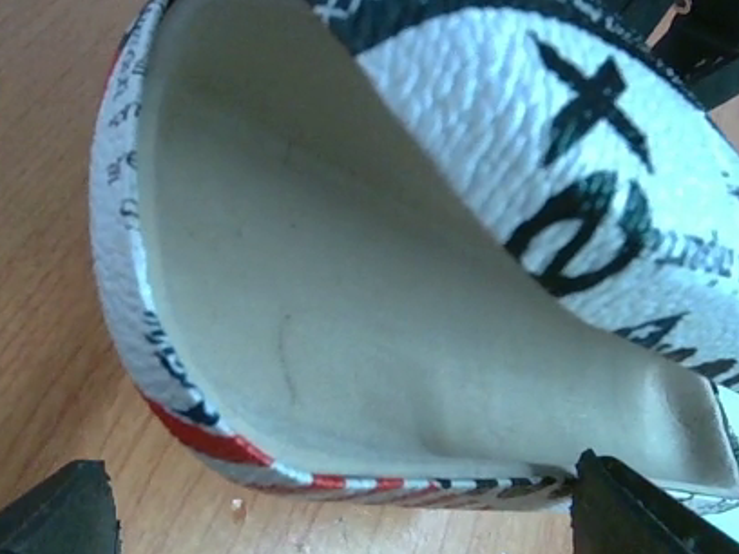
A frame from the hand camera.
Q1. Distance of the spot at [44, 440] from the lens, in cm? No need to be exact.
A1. ~12 cm

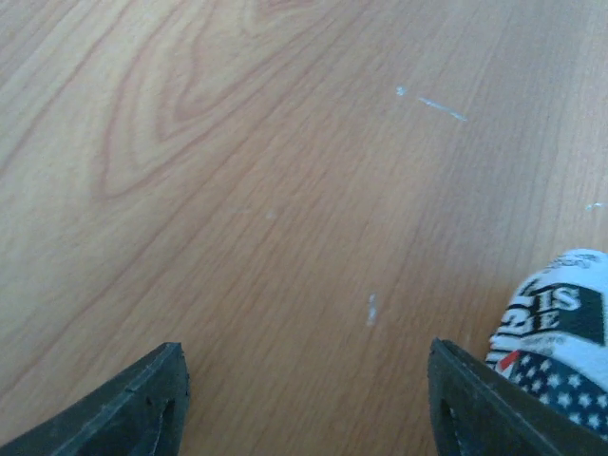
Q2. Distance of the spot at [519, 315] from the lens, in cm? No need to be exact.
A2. ~11 cm

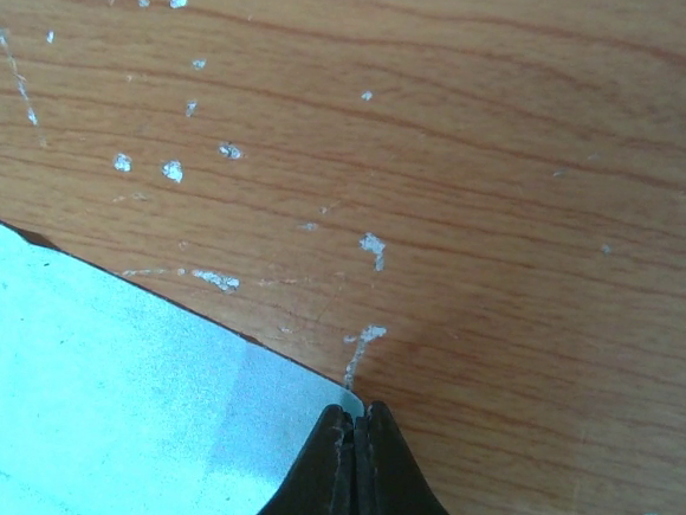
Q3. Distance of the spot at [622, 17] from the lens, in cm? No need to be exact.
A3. ~8 cm

